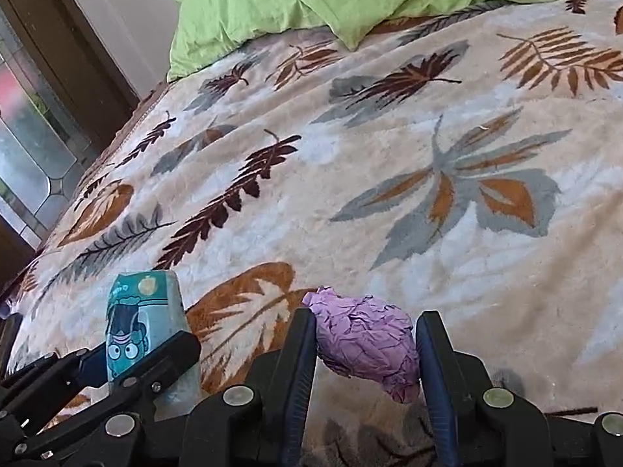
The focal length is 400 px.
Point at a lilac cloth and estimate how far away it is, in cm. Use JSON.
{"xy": [364, 336], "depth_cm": 11.0}
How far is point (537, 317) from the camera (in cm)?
18.0
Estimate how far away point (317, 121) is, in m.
0.40
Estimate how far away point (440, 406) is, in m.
0.08
